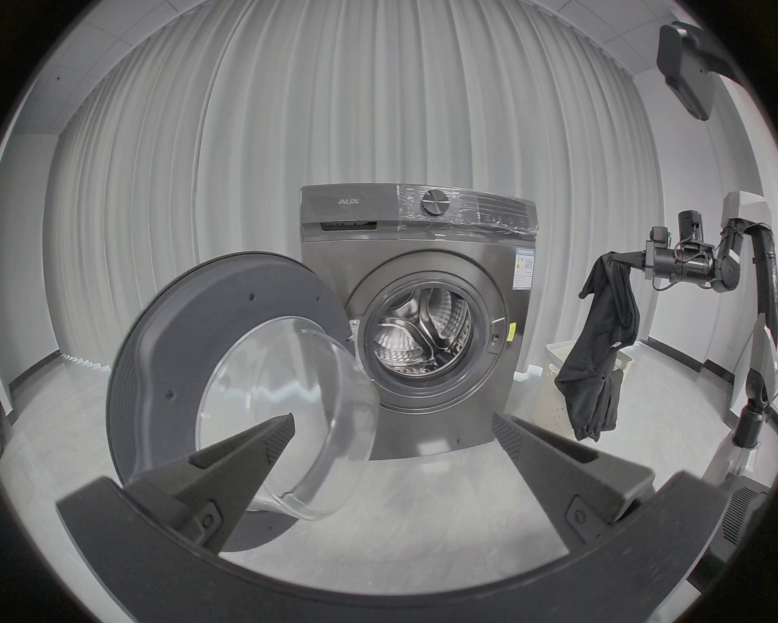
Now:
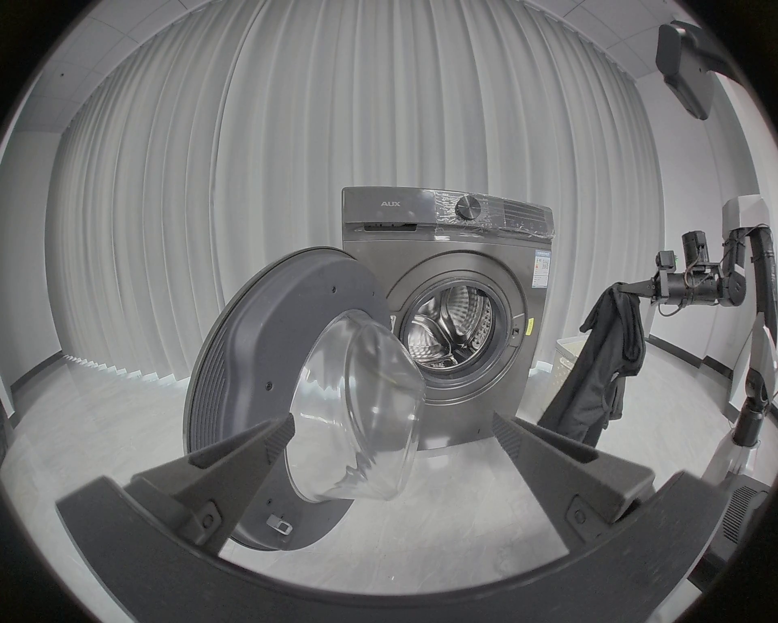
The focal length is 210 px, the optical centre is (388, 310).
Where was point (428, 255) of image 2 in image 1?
[391, 255]
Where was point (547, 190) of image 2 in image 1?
[538, 186]
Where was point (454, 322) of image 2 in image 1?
[435, 325]
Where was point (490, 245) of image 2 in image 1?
[462, 243]
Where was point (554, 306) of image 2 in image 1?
[547, 308]
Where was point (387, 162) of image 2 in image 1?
[366, 159]
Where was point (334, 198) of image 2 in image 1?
hidden
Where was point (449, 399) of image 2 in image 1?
[426, 407]
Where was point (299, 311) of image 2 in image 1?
[203, 321]
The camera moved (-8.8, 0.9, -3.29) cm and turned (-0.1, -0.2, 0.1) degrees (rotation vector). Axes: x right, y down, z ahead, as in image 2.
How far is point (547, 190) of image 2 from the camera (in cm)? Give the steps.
Same point in image 1: (538, 186)
Lens distortion: too large to triangulate
Depth by eye ≈ 86.6 cm
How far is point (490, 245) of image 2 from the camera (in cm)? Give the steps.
Same point in image 1: (462, 243)
Lens distortion: too large to triangulate
Depth by eye ≈ 49.7 cm
